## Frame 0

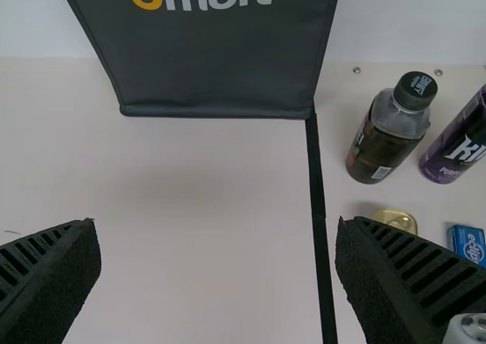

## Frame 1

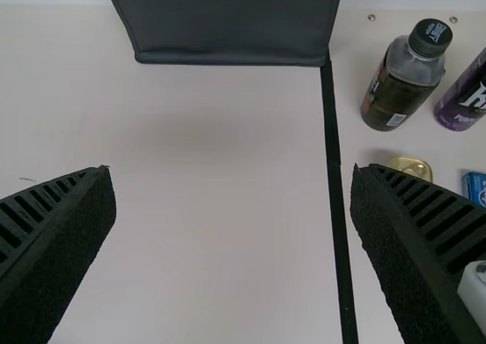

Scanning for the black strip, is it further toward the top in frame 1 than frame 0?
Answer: yes
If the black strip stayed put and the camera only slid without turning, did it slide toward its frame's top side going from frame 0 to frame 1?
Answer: no
